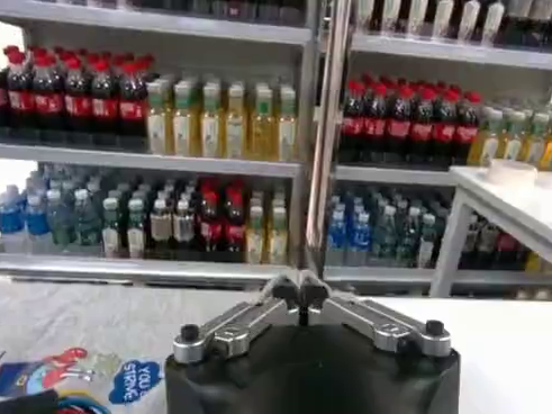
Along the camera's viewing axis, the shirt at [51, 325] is 12 inches out.
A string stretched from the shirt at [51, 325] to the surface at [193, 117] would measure 32 inches.
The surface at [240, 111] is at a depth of 41 inches.
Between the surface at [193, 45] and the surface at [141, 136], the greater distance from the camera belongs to the surface at [193, 45].
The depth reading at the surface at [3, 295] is 13 inches.
